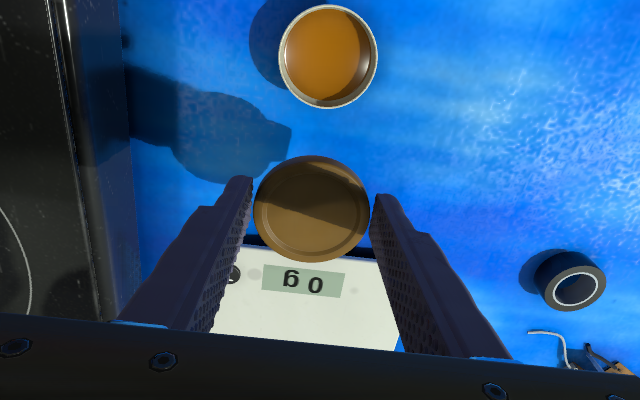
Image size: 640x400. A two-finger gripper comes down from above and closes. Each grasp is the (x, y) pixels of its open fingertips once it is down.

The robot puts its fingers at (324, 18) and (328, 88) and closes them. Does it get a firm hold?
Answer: No

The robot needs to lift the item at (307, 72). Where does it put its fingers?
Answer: [[262, 64], [393, 44]]

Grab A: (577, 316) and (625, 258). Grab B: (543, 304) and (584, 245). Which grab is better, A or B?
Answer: B

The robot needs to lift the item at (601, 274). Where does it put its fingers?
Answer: [[526, 300], [606, 252]]

